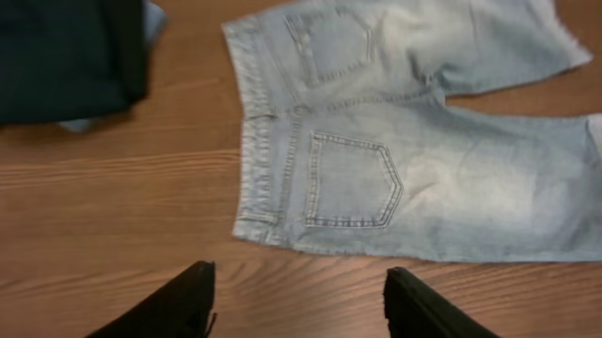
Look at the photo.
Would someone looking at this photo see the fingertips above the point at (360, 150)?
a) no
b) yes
a
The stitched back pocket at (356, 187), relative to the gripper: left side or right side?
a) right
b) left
a
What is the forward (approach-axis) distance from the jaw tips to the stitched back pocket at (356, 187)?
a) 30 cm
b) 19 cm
a
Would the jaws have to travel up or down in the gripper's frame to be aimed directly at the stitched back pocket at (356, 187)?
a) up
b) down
b
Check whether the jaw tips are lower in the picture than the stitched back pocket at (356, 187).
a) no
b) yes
b
